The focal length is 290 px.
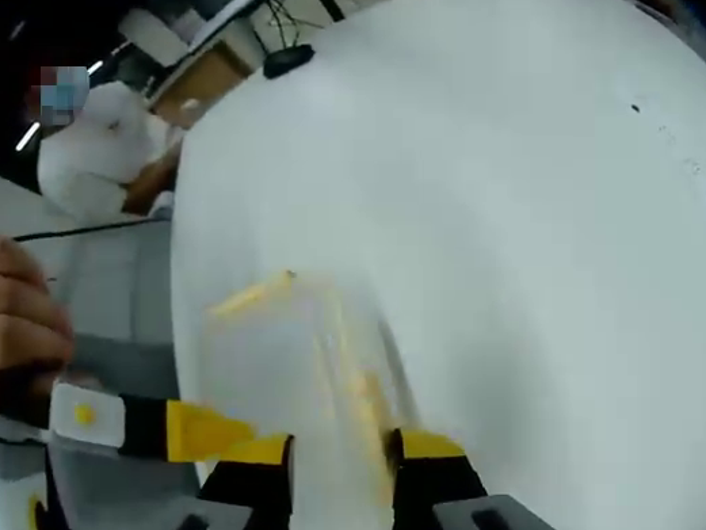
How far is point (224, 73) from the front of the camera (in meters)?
1.493

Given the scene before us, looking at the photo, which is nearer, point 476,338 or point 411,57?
point 476,338

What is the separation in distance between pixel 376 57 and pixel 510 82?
0.185 meters

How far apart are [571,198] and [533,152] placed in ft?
0.166

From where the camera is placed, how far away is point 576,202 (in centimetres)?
16.5

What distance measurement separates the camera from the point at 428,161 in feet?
0.746

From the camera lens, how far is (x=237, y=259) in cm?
28.4

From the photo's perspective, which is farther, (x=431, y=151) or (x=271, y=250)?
(x=271, y=250)

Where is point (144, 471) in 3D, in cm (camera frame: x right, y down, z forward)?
(-22.4, 21.3, 18.4)

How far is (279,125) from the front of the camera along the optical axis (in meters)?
0.342

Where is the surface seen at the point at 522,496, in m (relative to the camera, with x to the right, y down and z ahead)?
(0.114, 0.144, 0.115)

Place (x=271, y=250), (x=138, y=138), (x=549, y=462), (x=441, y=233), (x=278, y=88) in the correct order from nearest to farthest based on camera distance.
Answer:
1. (x=549, y=462)
2. (x=441, y=233)
3. (x=271, y=250)
4. (x=278, y=88)
5. (x=138, y=138)

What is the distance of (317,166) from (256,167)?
96mm

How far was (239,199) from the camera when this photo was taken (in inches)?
12.57

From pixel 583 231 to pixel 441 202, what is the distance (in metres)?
0.113

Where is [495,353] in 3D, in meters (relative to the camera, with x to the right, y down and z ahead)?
(0.091, 0.053, 0.161)

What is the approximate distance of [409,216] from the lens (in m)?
0.218

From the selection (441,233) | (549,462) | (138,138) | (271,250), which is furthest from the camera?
(138,138)

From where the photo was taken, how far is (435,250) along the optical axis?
0.200m

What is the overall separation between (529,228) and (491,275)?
0.047 metres

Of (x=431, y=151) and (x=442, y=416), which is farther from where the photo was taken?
(x=431, y=151)

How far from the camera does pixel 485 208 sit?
0.638 ft

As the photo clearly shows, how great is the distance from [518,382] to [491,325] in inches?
1.64
